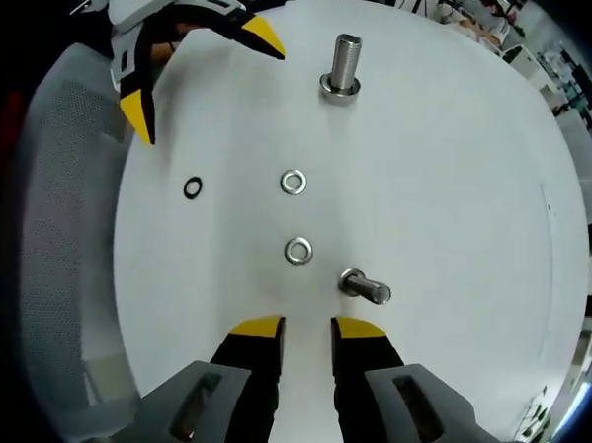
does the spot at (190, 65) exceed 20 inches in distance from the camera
no

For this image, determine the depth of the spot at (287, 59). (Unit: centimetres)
18.2 centimetres

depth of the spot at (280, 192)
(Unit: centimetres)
15.2 centimetres

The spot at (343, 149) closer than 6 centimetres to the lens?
no

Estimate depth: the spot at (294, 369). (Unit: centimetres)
12.6 centimetres

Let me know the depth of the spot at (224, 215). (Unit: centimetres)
14.9 centimetres

